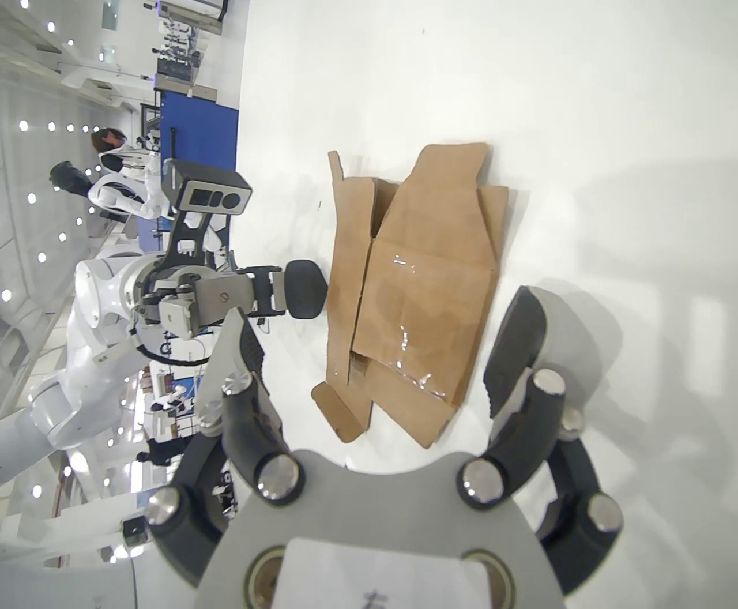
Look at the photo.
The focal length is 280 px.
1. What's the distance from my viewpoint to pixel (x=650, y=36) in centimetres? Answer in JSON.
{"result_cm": 8.3}
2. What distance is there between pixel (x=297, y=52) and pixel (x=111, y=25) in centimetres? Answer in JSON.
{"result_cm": 714.1}
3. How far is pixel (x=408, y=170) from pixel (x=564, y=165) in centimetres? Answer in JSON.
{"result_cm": 9.1}
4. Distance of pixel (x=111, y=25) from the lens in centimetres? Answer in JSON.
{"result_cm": 391.9}
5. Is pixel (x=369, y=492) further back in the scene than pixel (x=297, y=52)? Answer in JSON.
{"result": false}
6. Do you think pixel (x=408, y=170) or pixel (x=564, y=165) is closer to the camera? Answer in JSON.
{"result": "pixel (x=564, y=165)"}
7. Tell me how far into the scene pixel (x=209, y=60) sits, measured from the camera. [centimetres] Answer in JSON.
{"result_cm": 456.0}
